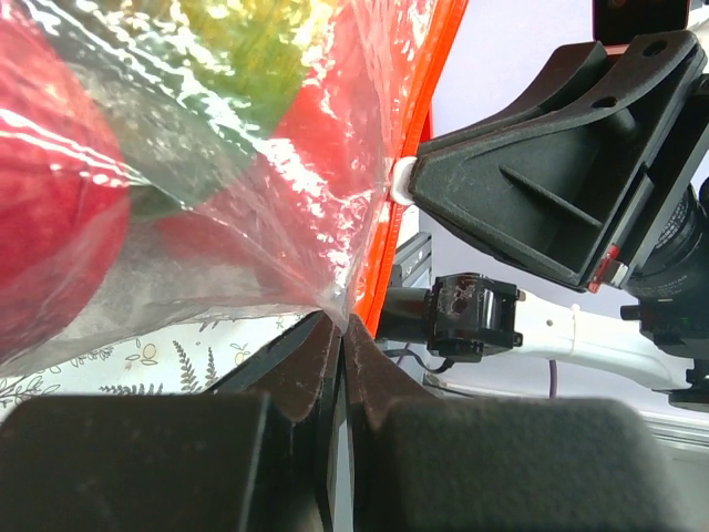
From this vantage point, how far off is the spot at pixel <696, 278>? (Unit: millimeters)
227 mm.
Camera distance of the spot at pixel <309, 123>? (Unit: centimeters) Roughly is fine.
11 cm.
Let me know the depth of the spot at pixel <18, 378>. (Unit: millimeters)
151 mm.
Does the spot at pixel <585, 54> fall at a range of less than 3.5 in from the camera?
Nope.
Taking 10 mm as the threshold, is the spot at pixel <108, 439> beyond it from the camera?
Yep.
